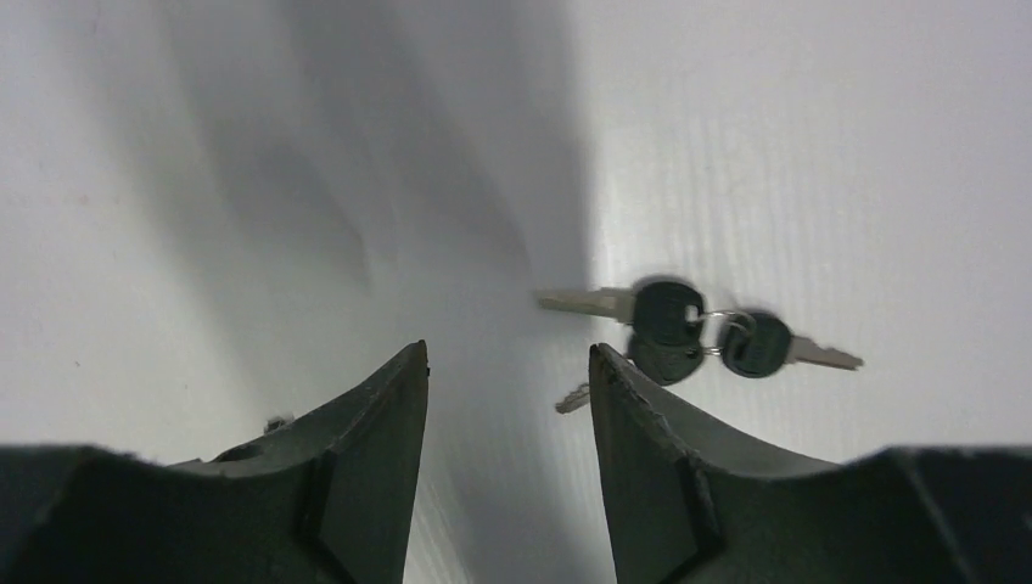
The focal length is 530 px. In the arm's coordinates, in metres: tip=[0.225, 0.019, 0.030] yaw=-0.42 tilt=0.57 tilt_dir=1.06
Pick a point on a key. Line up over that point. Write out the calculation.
Key: pixel (753, 353)
Spot straight below the gripper: (504, 320)
Error right in the image ≈ 0.084 m
Error up in the image ≈ -0.012 m
Image right, in the arm's axes = (cos(yaw), sin(yaw)) = (cos(-0.42), sin(-0.42)) = (0.913, -0.408)
Image up, in the arm's axes = (-sin(yaw), cos(yaw)) = (0.408, 0.913)
Move = error right × image right + error up × image up = 0.084 × (0.913, -0.408) + (-0.012) × (0.408, 0.913) = (0.072, -0.045) m
New position = tip + move = (0.225, 0.019) + (0.072, -0.045) = (0.297, -0.026) m
Distance to move = √(0.072² + (-0.045)²) = 0.085 m
Lined up to begin with (within 0.02 m)? 0.085 ≥ 0.02, so no
